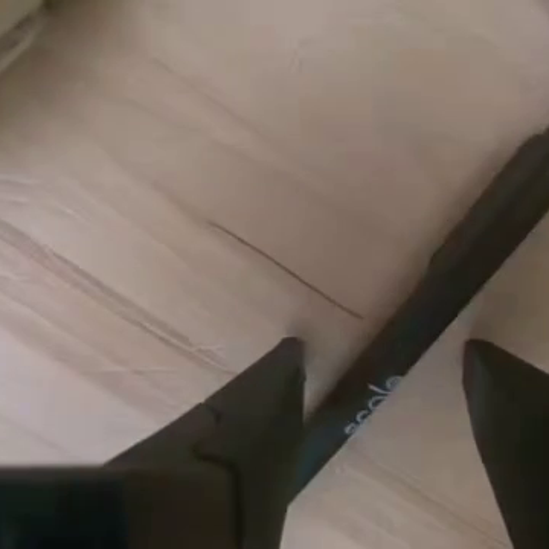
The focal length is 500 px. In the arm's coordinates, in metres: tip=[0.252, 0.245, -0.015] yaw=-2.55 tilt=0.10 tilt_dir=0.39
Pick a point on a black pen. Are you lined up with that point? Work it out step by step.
Black pen: at (447, 290)
Where the gripper would land: (392, 356)
Offset right in the picture ≈ 0.010 m
Offset up in the picture ≈ 0.020 m
Picture right, in the arm's axes = (cos(yaw), sin(yaw)) = (cos(-2.55), sin(-2.55)) = (-0.830, -0.558)
Picture up, in the arm's axes = (-sin(yaw), cos(yaw)) = (0.558, -0.830)
Move = offset right × picture right + offset up × picture up = 0.010 × (-0.830, -0.558) + 0.020 × (0.558, -0.830) = (0.003, -0.022) m
Goal = tip + move = (0.252, 0.245) + (0.003, -0.022) = (0.255, 0.223) m
Length of the move = √(0.003² + (-0.022)²) = 0.022 m
Lined up (within 0.02 m)? 0.022 ≥ 0.02, so no
